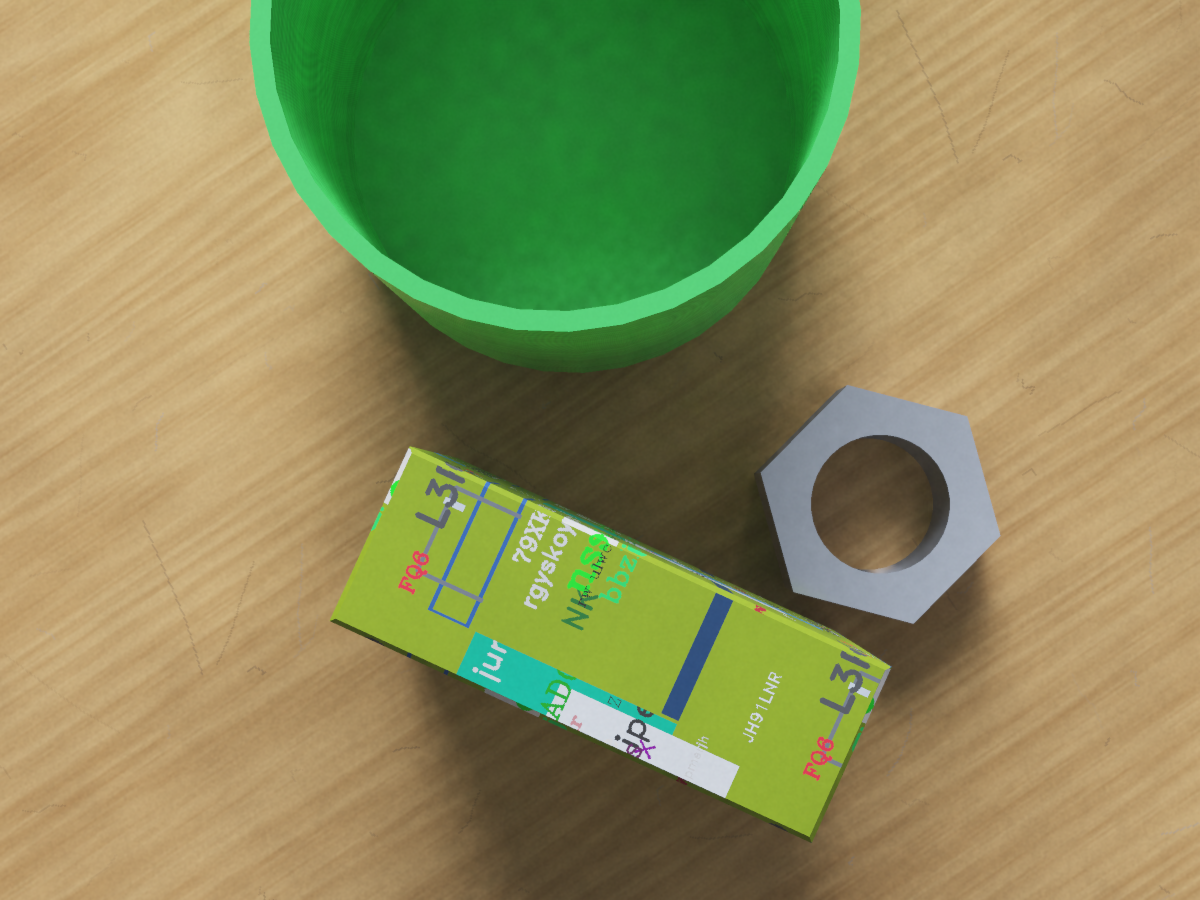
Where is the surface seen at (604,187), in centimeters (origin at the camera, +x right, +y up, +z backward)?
(0.1, 5.0, -38.1)

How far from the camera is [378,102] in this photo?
38.2 cm

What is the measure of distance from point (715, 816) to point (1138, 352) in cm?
11.9

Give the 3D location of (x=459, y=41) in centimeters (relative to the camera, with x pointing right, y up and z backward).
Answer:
(-2.7, 7.7, -38.2)

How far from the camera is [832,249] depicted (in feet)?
1.26

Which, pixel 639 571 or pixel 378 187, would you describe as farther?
pixel 378 187

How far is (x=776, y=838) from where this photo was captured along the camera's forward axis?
38.1 cm

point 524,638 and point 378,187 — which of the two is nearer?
point 524,638

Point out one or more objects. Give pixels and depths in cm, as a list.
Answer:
- box (612, 640): 29.7 cm

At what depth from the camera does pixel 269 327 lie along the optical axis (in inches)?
15.16

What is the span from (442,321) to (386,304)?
0.209 ft

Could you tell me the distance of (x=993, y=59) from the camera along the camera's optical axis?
38.4 cm

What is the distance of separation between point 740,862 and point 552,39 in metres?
0.16

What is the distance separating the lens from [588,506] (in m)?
0.38

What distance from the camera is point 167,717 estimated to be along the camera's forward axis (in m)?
0.38

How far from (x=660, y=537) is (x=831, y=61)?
0.369ft

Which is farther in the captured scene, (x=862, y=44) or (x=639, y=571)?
(x=862, y=44)

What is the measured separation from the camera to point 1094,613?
381 millimetres
